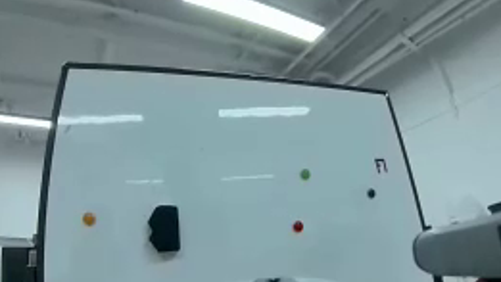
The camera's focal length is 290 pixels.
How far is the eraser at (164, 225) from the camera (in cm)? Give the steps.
Physical span ~ 11.6 cm
Edges: (164, 206), (164, 254)
Span in pixels = 254 - 206 = 48 px
Depth = focal length * physical span / span in pixels = 290 * 11.6 / 48 = 70.1 cm
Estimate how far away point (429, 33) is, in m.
2.586
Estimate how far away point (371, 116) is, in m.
1.080
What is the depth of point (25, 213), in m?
2.810
